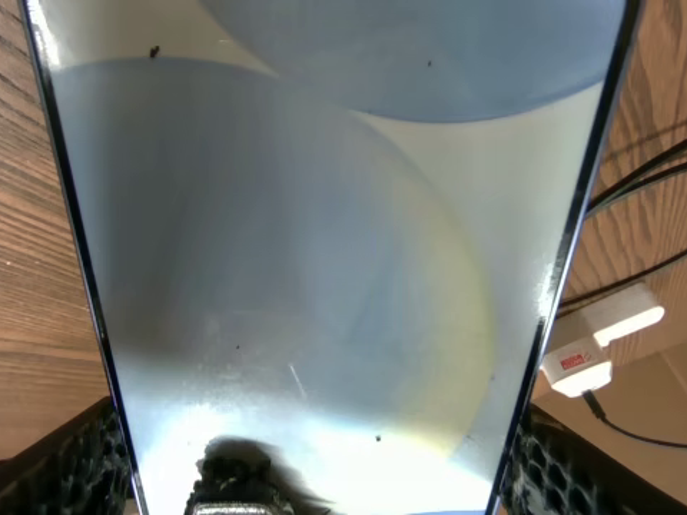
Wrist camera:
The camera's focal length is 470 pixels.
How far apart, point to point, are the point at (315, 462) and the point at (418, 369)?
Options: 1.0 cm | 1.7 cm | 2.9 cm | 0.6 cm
2.9 cm
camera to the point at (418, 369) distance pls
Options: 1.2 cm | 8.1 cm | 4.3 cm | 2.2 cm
8.1 cm
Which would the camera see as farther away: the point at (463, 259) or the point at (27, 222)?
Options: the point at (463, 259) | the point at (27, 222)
the point at (27, 222)
